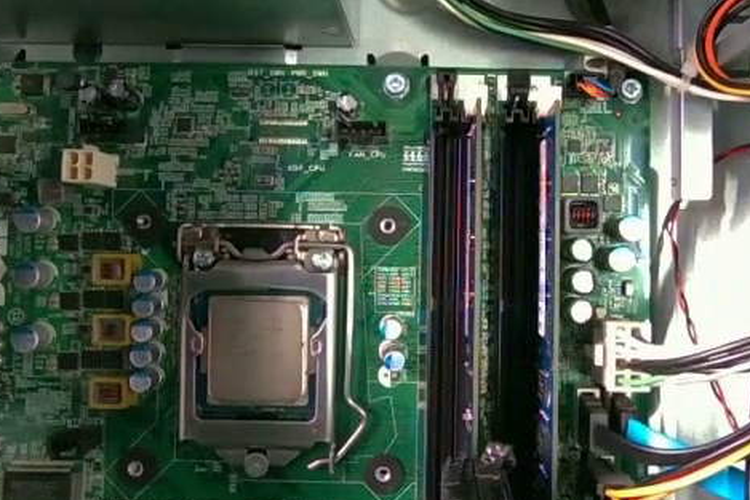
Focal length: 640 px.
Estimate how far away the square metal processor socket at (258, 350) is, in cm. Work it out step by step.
Actual span ≈ 3.2 cm
Opposite edges: (258, 296), (258, 404)
Span in pixels = 404 − 296 = 108 px
Depth = focal length × actual span ÷ span in pixels = 640 × 3.2 ÷ 108 = 19.0 cm
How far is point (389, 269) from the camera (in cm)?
19.4
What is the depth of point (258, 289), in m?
0.189
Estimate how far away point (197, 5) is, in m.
0.174
